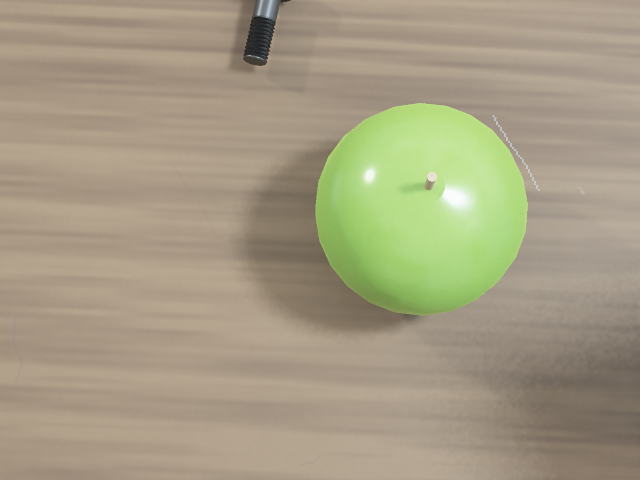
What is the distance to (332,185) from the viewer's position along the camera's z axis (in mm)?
360

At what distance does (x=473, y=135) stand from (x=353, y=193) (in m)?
0.037

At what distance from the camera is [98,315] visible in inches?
15.62

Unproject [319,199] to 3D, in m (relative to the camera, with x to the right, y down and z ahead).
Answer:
(0.000, -0.012, 0.367)

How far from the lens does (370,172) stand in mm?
351

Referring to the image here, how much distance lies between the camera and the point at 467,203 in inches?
13.68

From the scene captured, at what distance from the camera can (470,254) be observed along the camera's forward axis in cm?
35.0

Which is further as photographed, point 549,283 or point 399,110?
point 549,283

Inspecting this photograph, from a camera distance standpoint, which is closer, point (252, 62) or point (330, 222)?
point (330, 222)

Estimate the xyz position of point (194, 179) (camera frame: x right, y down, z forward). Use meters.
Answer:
(-0.040, -0.019, 0.405)

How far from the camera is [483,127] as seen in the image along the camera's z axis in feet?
1.195

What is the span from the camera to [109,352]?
394 millimetres

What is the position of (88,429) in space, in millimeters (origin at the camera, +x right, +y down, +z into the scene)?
(-70, 58, 390)

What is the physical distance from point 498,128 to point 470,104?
0.039 feet

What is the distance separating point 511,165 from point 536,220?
0.047m

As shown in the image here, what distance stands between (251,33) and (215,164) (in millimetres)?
43

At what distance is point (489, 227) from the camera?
350mm

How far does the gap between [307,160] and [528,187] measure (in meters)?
0.070

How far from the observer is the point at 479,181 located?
1.147 ft

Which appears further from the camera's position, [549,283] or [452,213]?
[549,283]

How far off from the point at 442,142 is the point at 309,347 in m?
0.083
